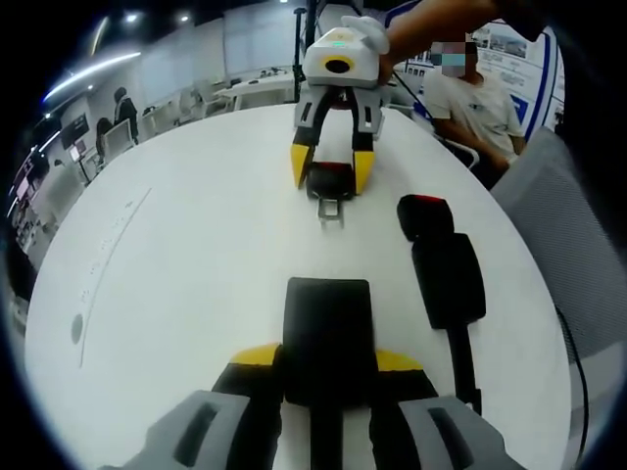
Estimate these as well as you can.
Q: Which is at a greater distance from the camera, pixel (x=316, y=201) or pixel (x=355, y=426)?
A: The more distant is pixel (x=316, y=201).
Q: Which one is less deep in the scene, pixel (x=360, y=421) or pixel (x=490, y=199)?
A: Pixel (x=360, y=421) is closer to the camera.
Q: Pixel (x=362, y=270) — depth? A rough figure will do.
A: Close to 0.16 m.
Q: Looking at this photo, is pixel (x=183, y=363) farther from the camera than pixel (x=380, y=166)?
A: Nope.
Q: Tell me how far it is between pixel (x=362, y=270) and pixel (x=183, y=363). A rough figure will do.
A: Roughly 0.16 m.
